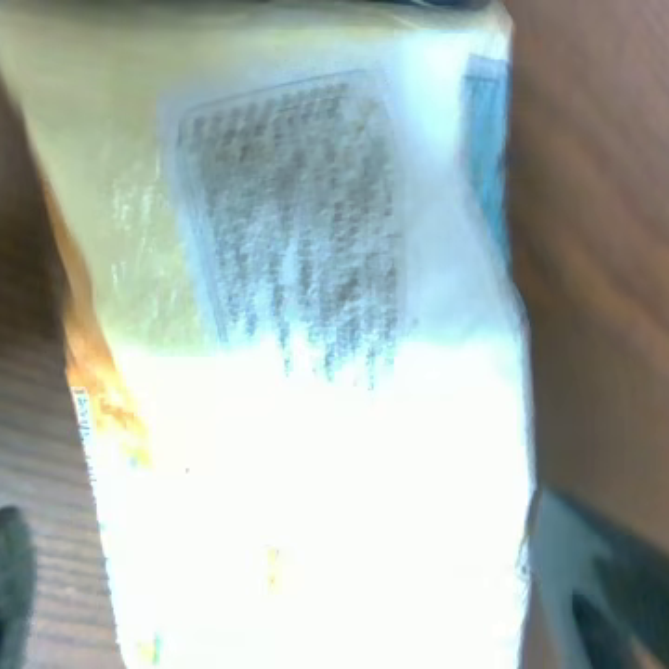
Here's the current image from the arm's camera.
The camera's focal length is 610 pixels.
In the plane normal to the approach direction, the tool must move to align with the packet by 0.001 meters to the left and 0.057 meters up.
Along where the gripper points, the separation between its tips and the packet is 0.038 meters.
